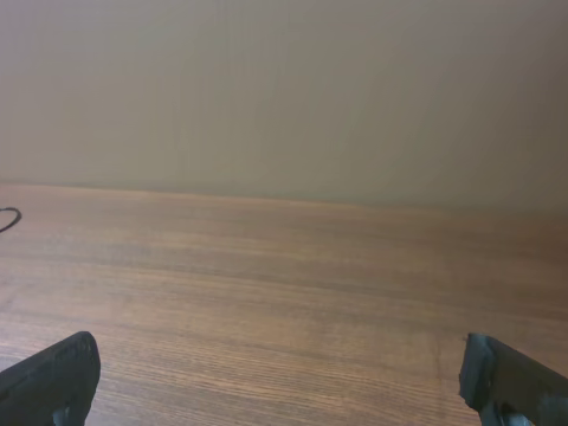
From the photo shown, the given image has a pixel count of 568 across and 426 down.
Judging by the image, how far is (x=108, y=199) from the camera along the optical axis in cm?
66.4

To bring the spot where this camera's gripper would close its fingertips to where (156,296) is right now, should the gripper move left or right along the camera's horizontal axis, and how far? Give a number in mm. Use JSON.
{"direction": "left", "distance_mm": 138}

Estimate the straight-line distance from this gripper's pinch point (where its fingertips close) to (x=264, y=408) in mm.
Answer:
224

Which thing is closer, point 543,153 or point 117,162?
point 543,153

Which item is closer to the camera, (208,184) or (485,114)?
(485,114)

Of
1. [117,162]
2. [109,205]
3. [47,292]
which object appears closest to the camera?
[47,292]

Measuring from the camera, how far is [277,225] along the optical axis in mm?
557

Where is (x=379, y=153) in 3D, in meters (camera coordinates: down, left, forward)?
(-0.092, -0.147, 0.591)

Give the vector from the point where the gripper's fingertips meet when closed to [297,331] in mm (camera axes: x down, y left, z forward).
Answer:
(77, -13, 265)

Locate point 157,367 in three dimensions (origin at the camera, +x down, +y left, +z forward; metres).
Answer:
(0.132, 0.107, 0.327)

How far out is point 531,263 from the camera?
44.9 cm

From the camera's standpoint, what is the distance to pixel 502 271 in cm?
43.6

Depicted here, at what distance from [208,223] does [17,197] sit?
388 mm

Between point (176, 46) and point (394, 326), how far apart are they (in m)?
0.499

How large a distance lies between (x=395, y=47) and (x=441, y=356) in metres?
0.401

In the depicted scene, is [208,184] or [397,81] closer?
[397,81]

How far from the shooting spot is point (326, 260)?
0.468 m

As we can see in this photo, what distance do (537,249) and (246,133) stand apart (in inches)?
17.34

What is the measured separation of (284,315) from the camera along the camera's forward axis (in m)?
0.382

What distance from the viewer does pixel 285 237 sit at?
524 mm

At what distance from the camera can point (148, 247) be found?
0.508 metres

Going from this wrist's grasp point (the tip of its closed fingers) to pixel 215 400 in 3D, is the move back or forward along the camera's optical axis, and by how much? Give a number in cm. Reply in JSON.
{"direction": "forward", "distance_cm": 20.1}

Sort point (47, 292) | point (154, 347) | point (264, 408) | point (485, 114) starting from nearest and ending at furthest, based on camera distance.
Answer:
point (264, 408), point (154, 347), point (47, 292), point (485, 114)

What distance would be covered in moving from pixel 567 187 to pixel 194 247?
0.539 metres

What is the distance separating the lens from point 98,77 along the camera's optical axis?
0.628 m

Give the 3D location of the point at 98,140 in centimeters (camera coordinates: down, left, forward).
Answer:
(-12.9, 32.9, 68.0)

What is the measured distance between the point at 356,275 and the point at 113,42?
513 millimetres
